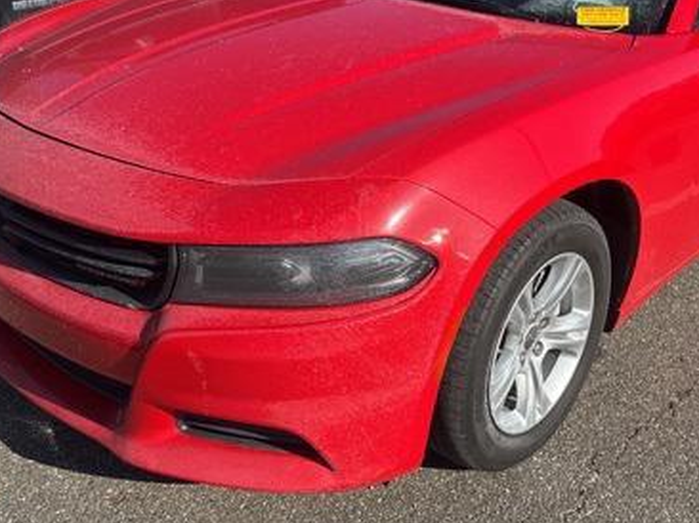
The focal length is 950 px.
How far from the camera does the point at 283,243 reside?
2.00 metres

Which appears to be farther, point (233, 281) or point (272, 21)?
point (272, 21)

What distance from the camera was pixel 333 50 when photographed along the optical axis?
2667 mm

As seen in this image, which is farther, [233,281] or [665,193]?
[665,193]

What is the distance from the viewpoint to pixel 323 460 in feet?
7.14

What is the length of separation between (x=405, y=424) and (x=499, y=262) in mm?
436

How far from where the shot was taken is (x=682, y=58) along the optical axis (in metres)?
2.71

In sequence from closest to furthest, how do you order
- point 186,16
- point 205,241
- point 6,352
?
1. point 205,241
2. point 6,352
3. point 186,16

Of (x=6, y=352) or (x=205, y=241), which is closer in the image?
(x=205, y=241)

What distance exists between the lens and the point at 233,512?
252 cm

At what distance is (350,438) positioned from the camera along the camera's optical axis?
2151mm

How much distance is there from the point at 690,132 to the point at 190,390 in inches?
64.7

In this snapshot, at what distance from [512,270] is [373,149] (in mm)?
442

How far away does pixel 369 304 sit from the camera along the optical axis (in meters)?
2.03

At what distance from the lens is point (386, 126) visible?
2219 mm

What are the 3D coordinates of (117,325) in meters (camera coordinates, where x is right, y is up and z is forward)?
(-0.51, -0.14, 2.15)

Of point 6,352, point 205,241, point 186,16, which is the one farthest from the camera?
point 186,16

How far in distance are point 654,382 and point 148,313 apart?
1.72 meters

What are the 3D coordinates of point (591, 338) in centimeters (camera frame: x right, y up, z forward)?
(71, -23, 274)

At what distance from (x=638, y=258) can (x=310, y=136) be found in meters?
1.13

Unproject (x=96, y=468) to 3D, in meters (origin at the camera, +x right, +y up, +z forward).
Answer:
(-0.68, -0.56, 2.67)

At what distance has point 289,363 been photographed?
6.69 feet

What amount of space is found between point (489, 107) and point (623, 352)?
1303mm
